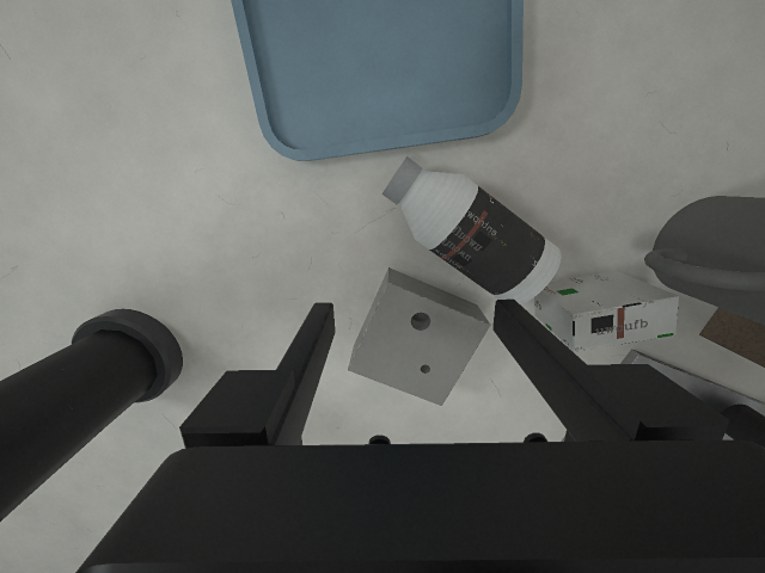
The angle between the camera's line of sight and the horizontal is 71°.
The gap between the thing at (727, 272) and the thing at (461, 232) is 2 inches.
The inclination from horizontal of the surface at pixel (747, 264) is 90°.
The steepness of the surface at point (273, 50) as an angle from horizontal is 0°.
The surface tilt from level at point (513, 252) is 11°.
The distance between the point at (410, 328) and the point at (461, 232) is 3 inches.
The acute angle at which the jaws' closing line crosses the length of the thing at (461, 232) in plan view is 36°.
